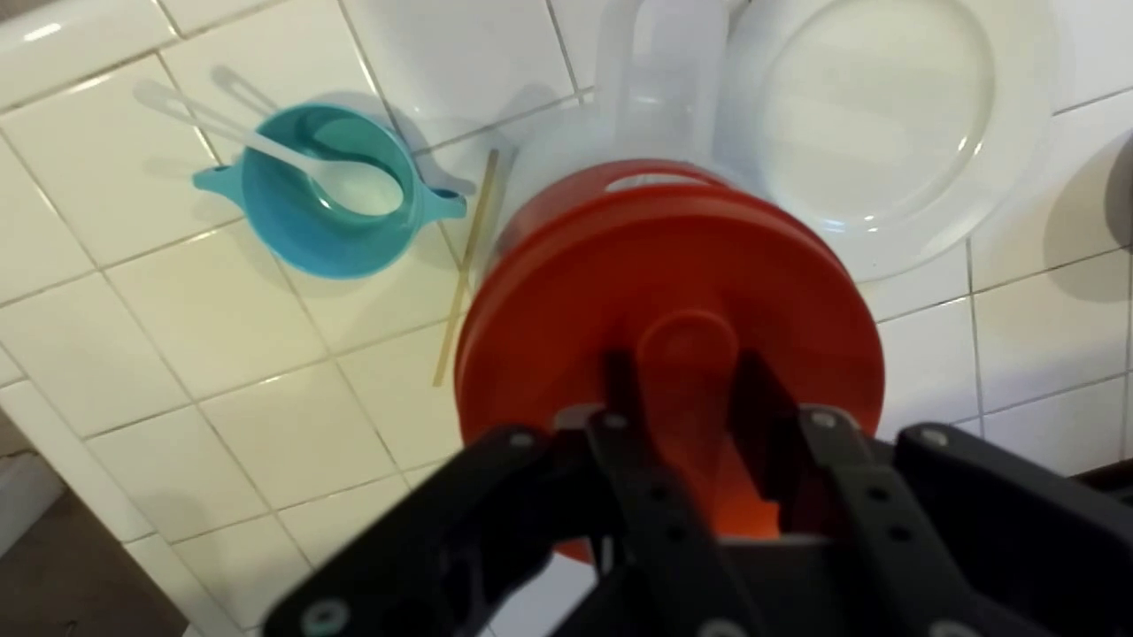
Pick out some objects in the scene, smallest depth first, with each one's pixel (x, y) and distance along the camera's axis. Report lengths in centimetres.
1. blue bowl: [288, 211], 37.6 cm
2. white plastic spoon: [363, 188], 39.4 cm
3. white plate: [891, 129], 40.6 cm

